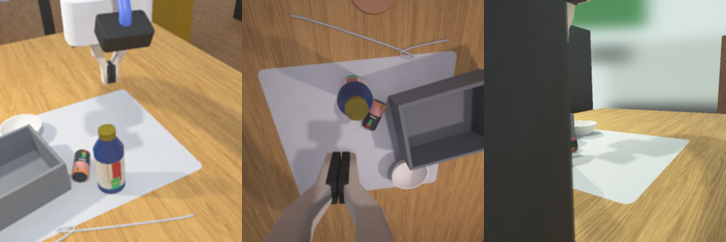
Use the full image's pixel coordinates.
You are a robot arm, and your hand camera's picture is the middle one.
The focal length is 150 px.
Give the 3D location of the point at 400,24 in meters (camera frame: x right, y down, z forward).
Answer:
(0.068, -0.175, 0.269)

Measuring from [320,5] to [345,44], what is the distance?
0.070 m

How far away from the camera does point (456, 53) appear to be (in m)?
0.299

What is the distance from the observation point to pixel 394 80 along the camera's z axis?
30.8cm

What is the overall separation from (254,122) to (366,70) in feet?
0.877

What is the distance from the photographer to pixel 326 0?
0.800 ft

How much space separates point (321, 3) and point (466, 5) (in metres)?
0.256

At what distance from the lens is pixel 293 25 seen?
0.829 ft

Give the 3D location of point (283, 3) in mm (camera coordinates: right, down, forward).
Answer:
(-131, -195, 239)

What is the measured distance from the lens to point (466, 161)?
0.418 meters

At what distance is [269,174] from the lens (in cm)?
37.4

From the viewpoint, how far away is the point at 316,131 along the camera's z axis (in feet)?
1.108

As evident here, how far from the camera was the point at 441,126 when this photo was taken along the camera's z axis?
1.183 ft

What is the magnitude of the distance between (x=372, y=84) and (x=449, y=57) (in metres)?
0.163
